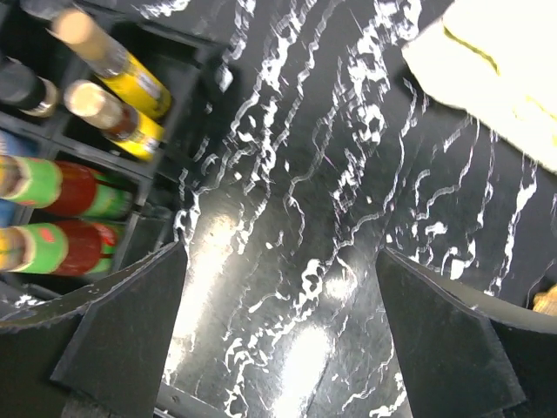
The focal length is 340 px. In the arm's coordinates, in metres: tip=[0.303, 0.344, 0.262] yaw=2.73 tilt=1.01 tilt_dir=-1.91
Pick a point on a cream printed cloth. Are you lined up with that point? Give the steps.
Cream printed cloth: at (484, 60)
Where the gripper would land if lowered straight down: (307, 258)
Gap right in the picture ≈ 0.193 m
Gap up in the picture ≈ 0.203 m
Picture right, in the arm's axes = (cos(yaw), sin(yaw)) = (cos(2.73), sin(2.73)) = (-0.916, 0.400)
Picture up, in the arm's axes = (-sin(yaw), cos(yaw)) = (-0.400, -0.916)
Move = gap right × picture right + gap up × picture up = 0.193 × (-0.916, 0.400) + 0.203 × (-0.400, -0.916) = (-0.258, -0.109) m
Target = tip + move = (0.303, 0.344) + (-0.258, -0.109) = (0.045, 0.235) m
Distance to move = √((-0.258)² + (-0.109)²) = 0.280 m
Lined up (within 0.02 m)? 0.280 ≥ 0.02, so no
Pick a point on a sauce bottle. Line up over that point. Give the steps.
Sauce bottle: at (66, 189)
Where the gripper would land if lowered straight down: (307, 258)
Gap right in the picture ≈ -0.203 m
Gap up in the picture ≈ 0.062 m
Picture right, in the arm's axes = (cos(yaw), sin(yaw)) = (cos(2.73), sin(2.73)) = (-0.916, 0.400)
Picture up, in the arm's axes = (-sin(yaw), cos(yaw)) = (-0.400, -0.916)
Move = gap right × picture right + gap up × picture up = -0.203 × (-0.916, 0.400) + 0.062 × (-0.400, -0.916) = (0.161, -0.138) m
Target = tip + move = (0.303, 0.344) + (0.161, -0.138) = (0.464, 0.206) m
Distance to move = √(0.161² + (-0.138)²) = 0.212 m
Lined up before the move (within 0.02 m)? 0.212 ≥ 0.02, so no
